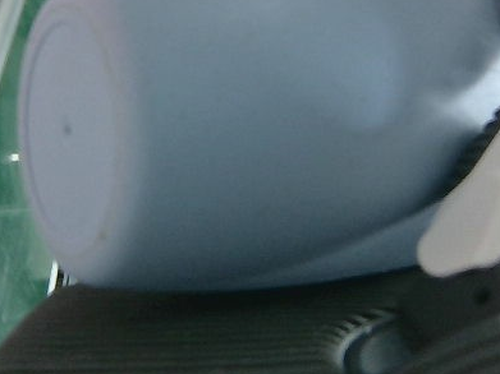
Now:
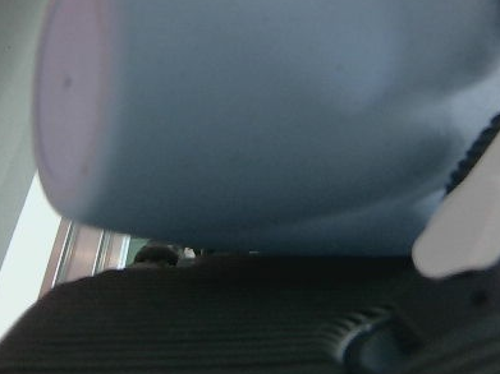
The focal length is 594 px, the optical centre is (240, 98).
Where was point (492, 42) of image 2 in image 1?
moved
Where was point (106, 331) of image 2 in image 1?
on the gripper
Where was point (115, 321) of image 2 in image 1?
on the gripper
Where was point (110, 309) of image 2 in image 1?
on the gripper
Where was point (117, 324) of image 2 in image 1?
on the gripper
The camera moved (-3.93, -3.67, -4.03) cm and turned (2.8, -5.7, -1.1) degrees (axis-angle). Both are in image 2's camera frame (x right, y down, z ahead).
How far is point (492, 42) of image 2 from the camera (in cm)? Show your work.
In image 1: it moved, so can't triangulate
Depth by eye ~ 11.8 cm
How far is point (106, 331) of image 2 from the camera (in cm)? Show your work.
In image 1: it moves with the camera, so can't triangulate
Depth by eye ~ 9.3 cm
